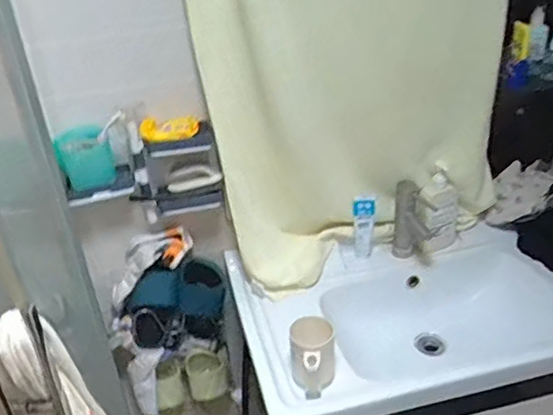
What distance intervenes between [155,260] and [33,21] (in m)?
0.518

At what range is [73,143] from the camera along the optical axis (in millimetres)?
1070

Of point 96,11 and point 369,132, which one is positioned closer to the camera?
point 96,11

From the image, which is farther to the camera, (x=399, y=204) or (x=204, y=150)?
(x=399, y=204)

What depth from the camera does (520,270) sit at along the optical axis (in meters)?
1.209

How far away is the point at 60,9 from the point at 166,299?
0.620 meters

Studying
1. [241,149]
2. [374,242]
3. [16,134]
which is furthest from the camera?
[374,242]

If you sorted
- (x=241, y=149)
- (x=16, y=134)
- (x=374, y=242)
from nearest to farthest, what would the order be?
(x=16, y=134)
(x=241, y=149)
(x=374, y=242)

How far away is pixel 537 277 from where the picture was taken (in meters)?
1.180

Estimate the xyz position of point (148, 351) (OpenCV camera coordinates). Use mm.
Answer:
(-290, 324, 1308)

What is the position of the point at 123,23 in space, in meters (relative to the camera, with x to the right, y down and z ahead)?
(-0.284, -0.340, 1.070)

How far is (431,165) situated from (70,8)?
0.794m

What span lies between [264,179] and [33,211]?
1.526 ft

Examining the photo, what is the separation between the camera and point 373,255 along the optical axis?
1.317m

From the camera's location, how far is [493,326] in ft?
3.905

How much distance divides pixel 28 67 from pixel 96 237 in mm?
382

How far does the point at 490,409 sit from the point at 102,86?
37.06 inches

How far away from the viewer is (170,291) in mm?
1259

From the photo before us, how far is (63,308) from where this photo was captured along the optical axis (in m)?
1.265

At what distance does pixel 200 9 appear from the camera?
1.074 metres

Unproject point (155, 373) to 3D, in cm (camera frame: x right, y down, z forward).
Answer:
(-27.8, 38.1, 133.2)

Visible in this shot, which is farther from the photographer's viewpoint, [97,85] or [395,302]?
[395,302]

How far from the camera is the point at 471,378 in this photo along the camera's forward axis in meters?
0.990
